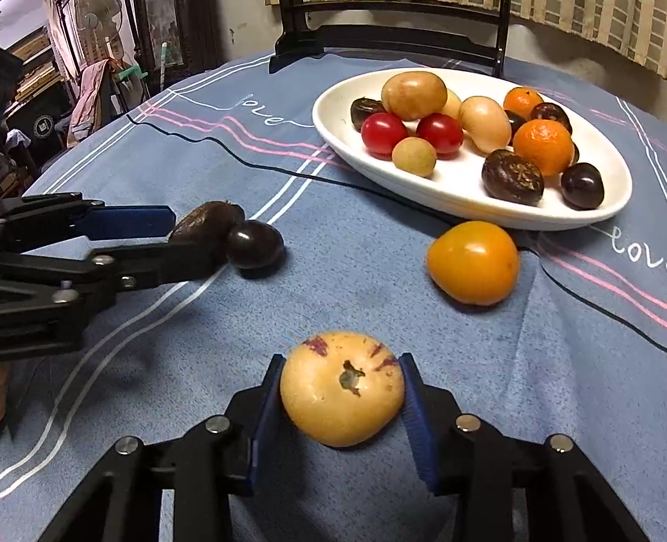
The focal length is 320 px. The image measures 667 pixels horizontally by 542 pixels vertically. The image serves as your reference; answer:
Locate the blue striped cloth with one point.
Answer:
(584, 336)

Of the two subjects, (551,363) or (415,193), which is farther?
(415,193)

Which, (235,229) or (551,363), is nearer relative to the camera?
(551,363)

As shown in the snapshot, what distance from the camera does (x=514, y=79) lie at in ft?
1.188

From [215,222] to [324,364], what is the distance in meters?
0.095

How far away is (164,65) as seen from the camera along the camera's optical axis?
1.263 m

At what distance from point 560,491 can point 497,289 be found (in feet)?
0.295

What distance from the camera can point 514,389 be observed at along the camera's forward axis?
0.107m

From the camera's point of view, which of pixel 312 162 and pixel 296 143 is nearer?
pixel 312 162

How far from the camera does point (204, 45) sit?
1.187 meters

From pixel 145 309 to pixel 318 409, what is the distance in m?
0.115

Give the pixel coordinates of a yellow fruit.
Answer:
(343, 389)

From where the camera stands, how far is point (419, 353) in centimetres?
12.7

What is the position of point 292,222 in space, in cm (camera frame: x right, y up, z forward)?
(-2.5, 2.9, 19.0)

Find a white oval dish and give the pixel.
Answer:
(459, 185)

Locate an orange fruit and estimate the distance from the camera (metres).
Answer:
(473, 262), 0.124 metres

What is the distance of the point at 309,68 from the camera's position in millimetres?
402

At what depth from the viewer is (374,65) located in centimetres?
39.8

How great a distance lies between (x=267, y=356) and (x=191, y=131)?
0.888 feet

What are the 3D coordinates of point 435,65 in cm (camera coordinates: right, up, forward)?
(15.6, 32.2, 41.0)

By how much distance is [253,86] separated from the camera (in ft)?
1.279
